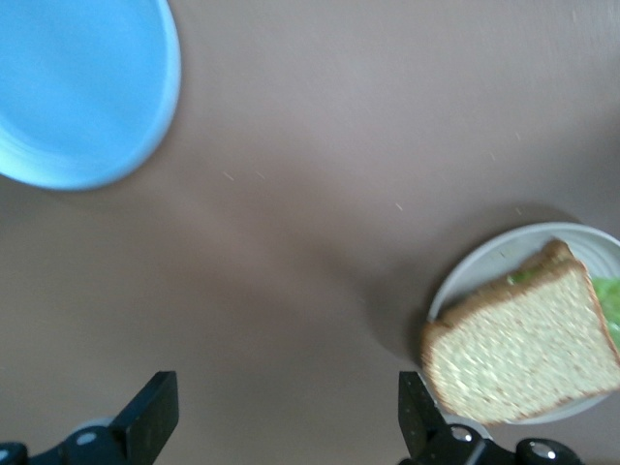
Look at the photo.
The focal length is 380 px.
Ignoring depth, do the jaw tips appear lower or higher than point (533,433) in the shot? higher
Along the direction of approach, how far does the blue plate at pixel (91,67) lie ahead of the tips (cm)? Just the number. 14
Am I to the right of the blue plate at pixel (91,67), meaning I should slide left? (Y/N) Y
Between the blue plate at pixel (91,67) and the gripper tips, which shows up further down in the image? the gripper tips
